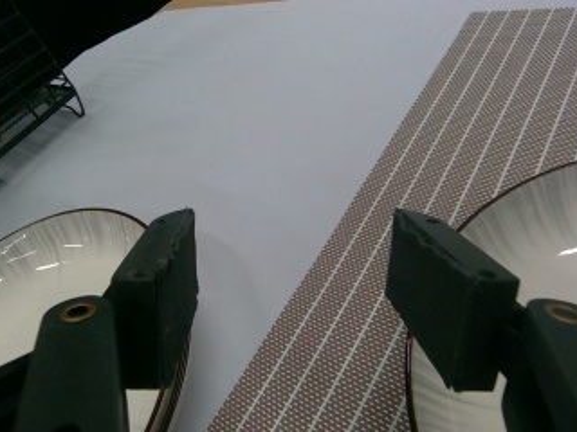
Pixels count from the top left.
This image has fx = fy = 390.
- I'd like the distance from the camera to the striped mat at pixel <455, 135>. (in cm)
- The striped mat at pixel <455, 135> sits about 22.7 centimeters away.
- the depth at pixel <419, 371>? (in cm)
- 12.5 centimeters, roughly.
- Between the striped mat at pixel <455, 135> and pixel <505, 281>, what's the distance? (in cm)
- Estimated: 17.8 centimeters.
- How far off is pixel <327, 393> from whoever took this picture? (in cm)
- 15.9 centimeters.
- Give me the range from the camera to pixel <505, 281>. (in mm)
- The camera is 69 millimeters from pixel <505, 281>.
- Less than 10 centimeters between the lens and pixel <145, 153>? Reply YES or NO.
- NO
